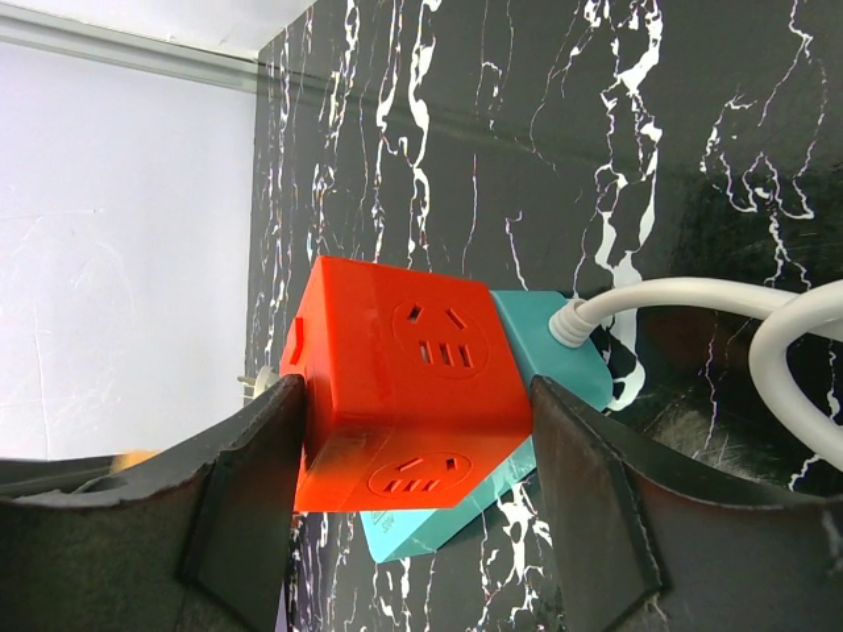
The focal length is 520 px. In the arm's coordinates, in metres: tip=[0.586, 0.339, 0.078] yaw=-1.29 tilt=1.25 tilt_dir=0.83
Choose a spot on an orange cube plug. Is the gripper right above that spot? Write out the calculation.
Orange cube plug: at (419, 404)
Going straight down, the gripper lands at: (578, 381)
Error right in the image ≈ 0.016 m (as if seen from straight overhead; perspective puts the point's pixel left of the landing spot)
Error up in the image ≈ -0.003 m
Image right, in the arm's axes = (cos(yaw), sin(yaw)) = (cos(-1.29), sin(-1.29)) = (0.277, -0.961)
Image up, in the arm's axes = (-sin(yaw), cos(yaw)) = (0.961, 0.277)
Move = error right · image right + error up · image up = 0.016 · (0.277, -0.961) + (-0.003) · (0.961, 0.277) = (0.002, -0.016) m
Goal = tip + move = (0.586, 0.339) + (0.002, -0.016) = (0.588, 0.323) m
Distance to move = √(0.002² + (-0.016)²) = 0.016 m
Lined up (within 0.02 m)? 0.016 < 0.02, so yes
